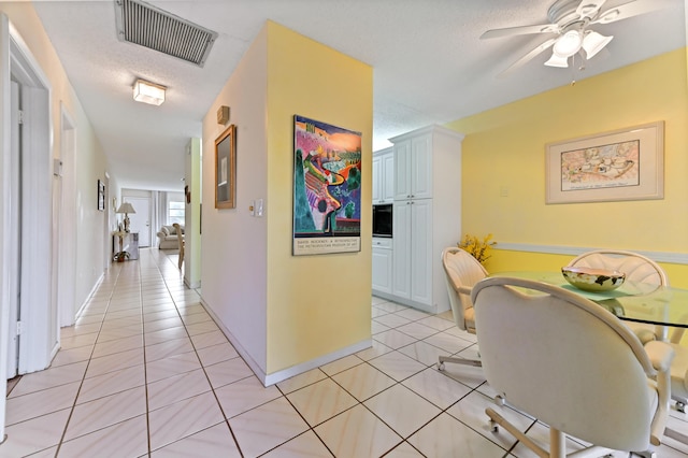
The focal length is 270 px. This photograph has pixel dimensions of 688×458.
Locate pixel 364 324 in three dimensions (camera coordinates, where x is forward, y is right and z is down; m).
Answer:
(2.39, 0.18, 0.84)

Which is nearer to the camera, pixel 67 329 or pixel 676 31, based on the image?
pixel 676 31

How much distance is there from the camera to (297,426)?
57.7 inches

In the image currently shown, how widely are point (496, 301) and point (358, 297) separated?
144 centimetres

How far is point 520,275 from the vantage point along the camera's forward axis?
1921 mm

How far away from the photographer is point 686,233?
212 centimetres

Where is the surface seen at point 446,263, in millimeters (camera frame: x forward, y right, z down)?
(1938, 734, 250)

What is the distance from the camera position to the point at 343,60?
2223 millimetres

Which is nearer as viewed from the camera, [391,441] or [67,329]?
[391,441]

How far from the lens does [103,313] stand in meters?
3.20

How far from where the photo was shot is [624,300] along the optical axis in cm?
133

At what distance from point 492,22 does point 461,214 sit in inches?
88.6

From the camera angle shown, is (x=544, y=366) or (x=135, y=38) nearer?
(x=544, y=366)

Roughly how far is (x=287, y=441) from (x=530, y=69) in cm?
341

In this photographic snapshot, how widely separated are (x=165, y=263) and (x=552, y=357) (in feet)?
26.3

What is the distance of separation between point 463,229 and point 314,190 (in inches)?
96.8

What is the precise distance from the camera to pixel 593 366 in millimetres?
824

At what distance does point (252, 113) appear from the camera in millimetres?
2080

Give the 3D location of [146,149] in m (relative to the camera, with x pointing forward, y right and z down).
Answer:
(5.19, -3.78, -1.51)

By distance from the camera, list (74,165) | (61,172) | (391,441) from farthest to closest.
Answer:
(74,165), (61,172), (391,441)

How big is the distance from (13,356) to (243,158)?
2053 mm

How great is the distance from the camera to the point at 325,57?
211cm

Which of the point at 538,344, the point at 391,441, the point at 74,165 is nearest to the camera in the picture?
the point at 538,344
